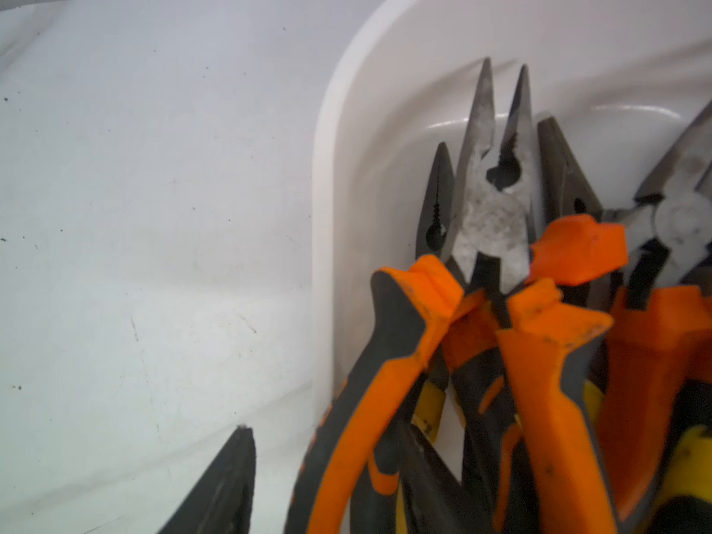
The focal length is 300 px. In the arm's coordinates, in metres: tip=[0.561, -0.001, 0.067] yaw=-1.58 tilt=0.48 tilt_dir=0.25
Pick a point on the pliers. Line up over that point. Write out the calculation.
Pliers: pixel (491, 221)
Where the gripper would land: (318, 437)
Gap right in the picture: about 0.047 m
Gap up in the picture: about 0.061 m
Picture right, in the arm's axes = (cos(yaw), sin(yaw)) = (cos(-1.58), sin(-1.58)) = (-0.009, -1.000)
Picture up, in the arm's axes = (-sin(yaw), cos(yaw)) = (1.000, -0.009)
Move = gap right * picture right + gap up * picture up = 0.047 * (-0.009, -1.000) + 0.061 * (1.000, -0.009) = (0.061, -0.048) m
Goal = tip + move = (0.561, -0.001) + (0.061, -0.048) = (0.622, -0.049) m
Length of the move = sqrt(0.061^2 + (-0.048)^2) = 0.078 m
Lined up already (within 0.02 m)? 0.078 >= 0.02, so no
